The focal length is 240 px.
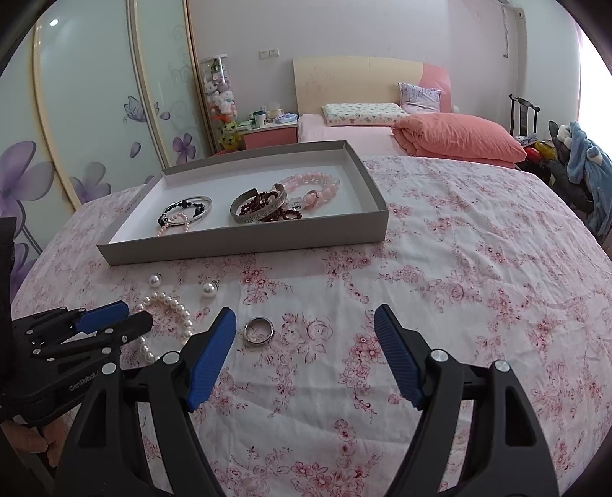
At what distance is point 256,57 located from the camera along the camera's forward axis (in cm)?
153.8

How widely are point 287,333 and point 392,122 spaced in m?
1.776

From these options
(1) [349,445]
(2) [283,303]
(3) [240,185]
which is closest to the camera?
(1) [349,445]

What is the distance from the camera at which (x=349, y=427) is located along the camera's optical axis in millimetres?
103

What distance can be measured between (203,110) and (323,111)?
1.105 meters

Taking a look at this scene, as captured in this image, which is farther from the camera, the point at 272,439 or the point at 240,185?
the point at 240,185

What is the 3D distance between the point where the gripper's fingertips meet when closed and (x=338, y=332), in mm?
37

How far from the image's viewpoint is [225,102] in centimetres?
164.9

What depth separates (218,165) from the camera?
353 mm

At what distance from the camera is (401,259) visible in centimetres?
19.4

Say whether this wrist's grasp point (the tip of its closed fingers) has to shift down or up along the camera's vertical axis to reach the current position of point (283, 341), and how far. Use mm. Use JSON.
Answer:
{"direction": "down", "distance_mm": 26}

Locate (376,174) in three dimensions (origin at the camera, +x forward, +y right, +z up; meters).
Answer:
(0.317, 0.101, 0.106)

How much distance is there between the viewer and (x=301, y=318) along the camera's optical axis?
0.162m

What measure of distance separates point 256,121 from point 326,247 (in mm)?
1907

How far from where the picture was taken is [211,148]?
2.044 m

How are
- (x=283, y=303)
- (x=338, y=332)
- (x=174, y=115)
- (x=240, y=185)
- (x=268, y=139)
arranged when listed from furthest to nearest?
(x=268, y=139) → (x=174, y=115) → (x=240, y=185) → (x=283, y=303) → (x=338, y=332)

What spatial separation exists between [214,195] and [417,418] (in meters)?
0.335

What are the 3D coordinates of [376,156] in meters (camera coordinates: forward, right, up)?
(0.368, 0.120, 0.155)

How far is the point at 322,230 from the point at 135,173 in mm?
1388

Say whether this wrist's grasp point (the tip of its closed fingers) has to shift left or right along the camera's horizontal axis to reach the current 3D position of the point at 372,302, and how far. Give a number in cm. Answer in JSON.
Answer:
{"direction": "right", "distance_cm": 4.8}

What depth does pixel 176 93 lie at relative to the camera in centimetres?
133.2

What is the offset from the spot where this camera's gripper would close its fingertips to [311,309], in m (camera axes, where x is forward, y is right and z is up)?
(0.038, 0.003, -0.008)

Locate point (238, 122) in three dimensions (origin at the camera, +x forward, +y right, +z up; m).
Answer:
(1.891, -0.616, 1.156)

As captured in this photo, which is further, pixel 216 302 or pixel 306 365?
pixel 216 302

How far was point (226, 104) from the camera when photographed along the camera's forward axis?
1666 millimetres

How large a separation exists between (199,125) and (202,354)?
2.227 metres

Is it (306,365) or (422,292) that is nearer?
(306,365)
